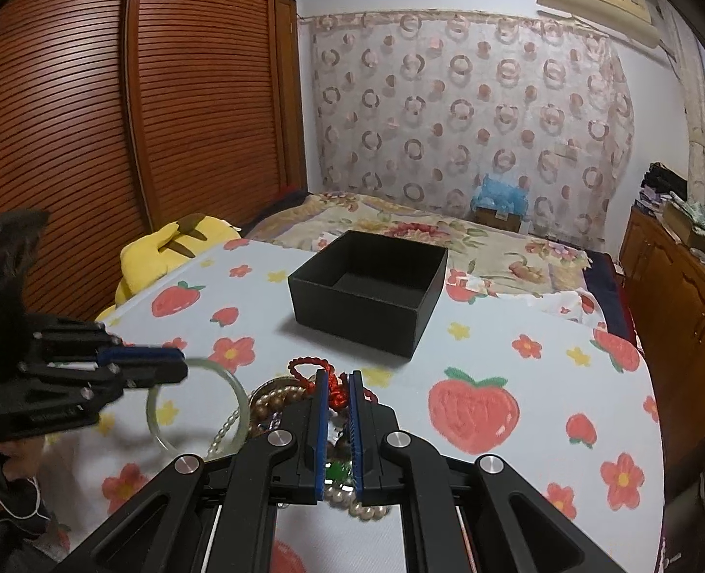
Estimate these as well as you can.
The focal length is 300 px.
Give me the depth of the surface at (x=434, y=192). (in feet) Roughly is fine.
Roughly 7 ft
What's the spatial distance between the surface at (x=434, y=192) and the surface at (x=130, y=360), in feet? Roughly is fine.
Roughly 7 ft
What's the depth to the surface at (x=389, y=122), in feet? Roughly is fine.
Roughly 6 ft
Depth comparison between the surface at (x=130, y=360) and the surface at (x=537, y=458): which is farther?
The surface at (x=537, y=458)
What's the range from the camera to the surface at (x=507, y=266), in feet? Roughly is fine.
Roughly 3 ft
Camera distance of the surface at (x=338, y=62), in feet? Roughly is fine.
Roughly 6 ft
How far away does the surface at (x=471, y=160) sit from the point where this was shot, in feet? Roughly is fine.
Roughly 6 ft
